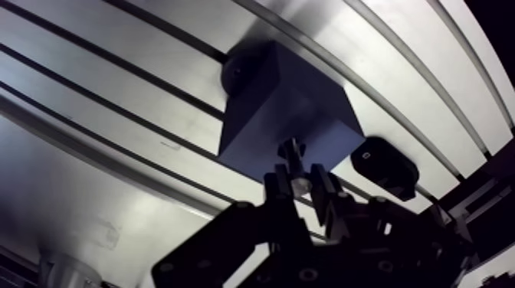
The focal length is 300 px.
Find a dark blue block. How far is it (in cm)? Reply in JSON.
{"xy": [288, 103], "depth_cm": 17.4}
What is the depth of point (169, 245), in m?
0.408
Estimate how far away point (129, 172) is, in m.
0.317
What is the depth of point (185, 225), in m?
0.371
